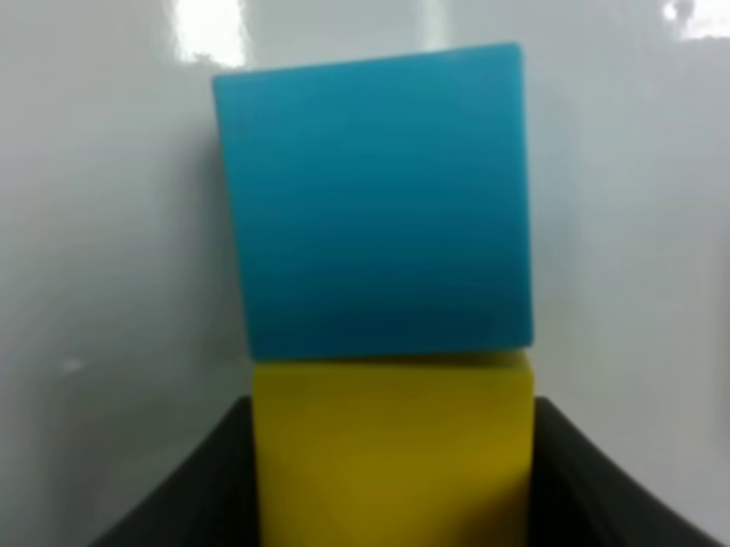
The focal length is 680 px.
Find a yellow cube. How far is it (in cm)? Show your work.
Location: (395, 455)
Opposite edges: (256, 448), (532, 448)
Size in the image = 532 - 256 = 276 px
Actual size ≈ 3.9 cm
Distance = focal length × actual size / size in the image = 680 × 3.9 / 276 = 9.6 cm
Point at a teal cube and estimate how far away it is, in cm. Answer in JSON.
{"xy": [376, 199], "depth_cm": 9.2}
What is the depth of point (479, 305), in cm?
9.4
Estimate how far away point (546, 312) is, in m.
0.14
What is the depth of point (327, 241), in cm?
9.4
